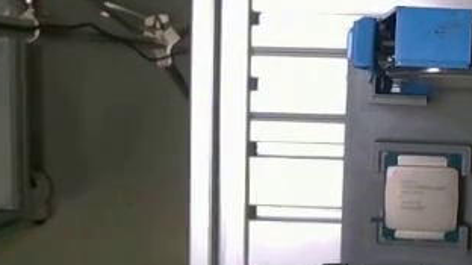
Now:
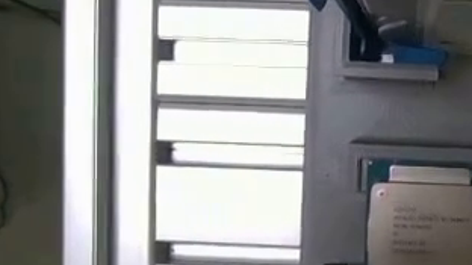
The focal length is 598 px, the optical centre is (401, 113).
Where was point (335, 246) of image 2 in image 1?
[364, 206]
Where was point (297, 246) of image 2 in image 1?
[340, 207]
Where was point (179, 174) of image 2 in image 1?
[264, 162]
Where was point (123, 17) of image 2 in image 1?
[228, 63]
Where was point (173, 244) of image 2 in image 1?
[259, 207]
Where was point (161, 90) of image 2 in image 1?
[252, 109]
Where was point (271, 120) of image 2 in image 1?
[324, 127]
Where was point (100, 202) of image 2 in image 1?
[213, 180]
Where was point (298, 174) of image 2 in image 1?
[341, 162]
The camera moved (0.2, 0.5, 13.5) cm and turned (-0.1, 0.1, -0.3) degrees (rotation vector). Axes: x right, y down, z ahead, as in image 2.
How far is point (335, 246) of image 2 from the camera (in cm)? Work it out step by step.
In image 1: (364, 206)
Lens distortion: small
Corrected for the turn = (364, 206) rotated by (0.1, -0.1, 0.3) degrees = (362, 205)
Shift in y = 205 - 246 = -41 px
Pixels from centre = 205 - 113 = 92 px
Depth = (focal length × move down - pixels from centre × move ahead) / shift = (598 × 0.5 - 92 × 13.5) / (-41) = (299 - 1242) / (-41) = -943 / (-41) = 23.0 cm
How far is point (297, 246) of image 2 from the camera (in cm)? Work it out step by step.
In image 1: (340, 207)
Lens distortion: small
Corrected for the turn = (340, 207) rotated by (0.1, -0.1, 0.3) degrees = (338, 206)
Shift in x = 338 - 297 = 41 px
Pixels from centre = 338 - 401 = -63 px
Depth = (focal length × move right - pixels from centre × move ahead) / shift = (598 × 0.2 - (-63) × 13.5) / 41 = (119.6 - (-850.5)) / 41 = 970.1 / 41 = 23.7 cm
